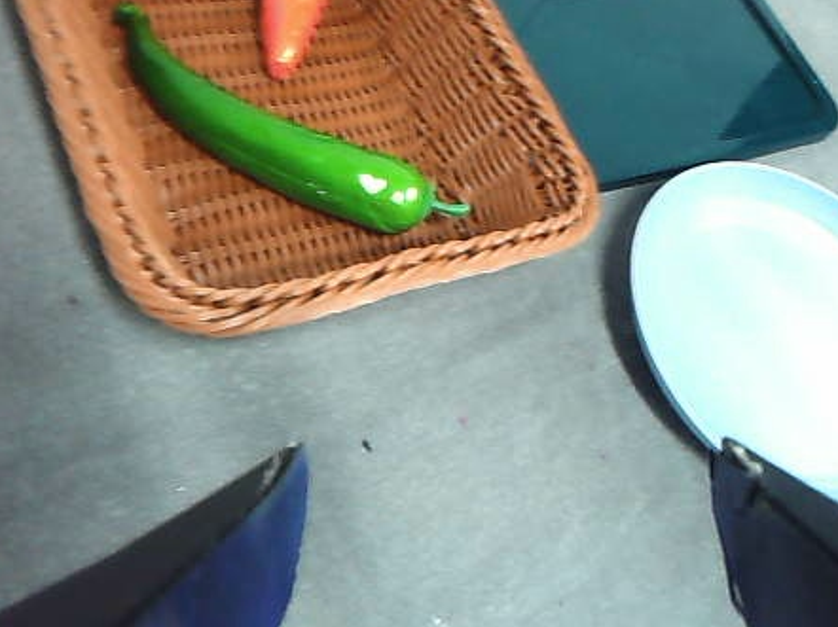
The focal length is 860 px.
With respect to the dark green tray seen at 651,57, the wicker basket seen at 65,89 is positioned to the left in the frame.
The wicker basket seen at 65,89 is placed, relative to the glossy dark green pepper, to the left in this shot.
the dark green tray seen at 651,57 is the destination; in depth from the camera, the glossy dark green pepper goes farther
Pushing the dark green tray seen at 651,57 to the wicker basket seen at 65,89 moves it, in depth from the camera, closer
